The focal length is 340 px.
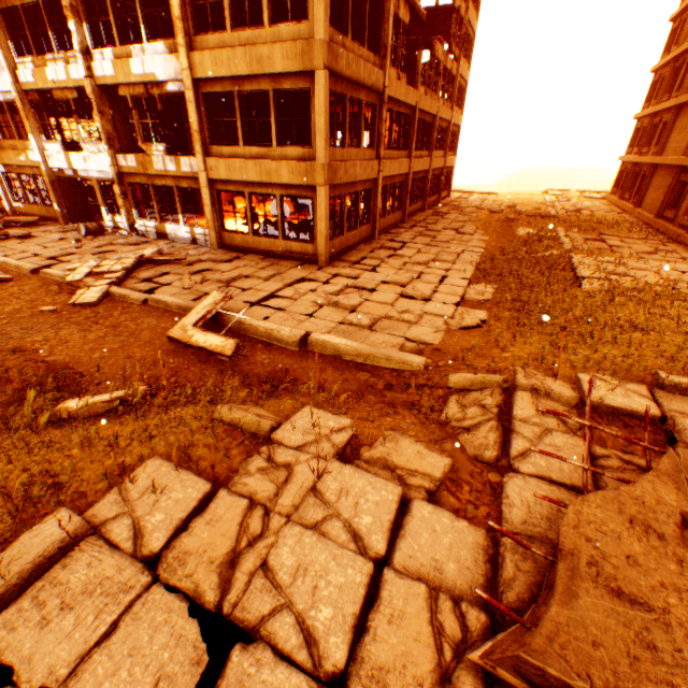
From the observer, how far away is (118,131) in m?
14.4

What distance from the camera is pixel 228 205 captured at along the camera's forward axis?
19.7m

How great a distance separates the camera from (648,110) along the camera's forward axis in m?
25.3

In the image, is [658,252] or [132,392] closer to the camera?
[132,392]

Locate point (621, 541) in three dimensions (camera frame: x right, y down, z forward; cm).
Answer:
(201, 142, 248)

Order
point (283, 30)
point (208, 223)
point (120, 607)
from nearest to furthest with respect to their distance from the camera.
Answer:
point (120, 607)
point (283, 30)
point (208, 223)

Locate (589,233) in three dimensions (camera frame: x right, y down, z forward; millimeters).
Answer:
(12641, -5671, 17703)

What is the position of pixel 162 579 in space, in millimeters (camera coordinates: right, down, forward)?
(-1415, 1843, 2688)

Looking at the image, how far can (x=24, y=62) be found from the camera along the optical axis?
14469mm

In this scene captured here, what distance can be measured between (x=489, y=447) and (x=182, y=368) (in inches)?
230

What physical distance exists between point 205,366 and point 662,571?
6.97 meters

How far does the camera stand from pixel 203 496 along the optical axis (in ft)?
10.8

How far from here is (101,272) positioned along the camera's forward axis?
430 inches

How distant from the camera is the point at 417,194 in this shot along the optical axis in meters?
22.4

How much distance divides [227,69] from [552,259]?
43.4ft

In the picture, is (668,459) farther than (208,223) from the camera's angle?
No

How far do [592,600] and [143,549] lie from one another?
3312 millimetres

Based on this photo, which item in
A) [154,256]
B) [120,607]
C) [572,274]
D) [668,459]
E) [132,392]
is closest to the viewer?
[120,607]

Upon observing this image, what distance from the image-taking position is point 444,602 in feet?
8.42

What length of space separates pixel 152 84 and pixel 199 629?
1619 centimetres

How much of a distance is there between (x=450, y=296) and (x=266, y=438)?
25.7ft

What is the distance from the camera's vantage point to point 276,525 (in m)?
3.05

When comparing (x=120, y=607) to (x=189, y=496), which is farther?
(x=189, y=496)
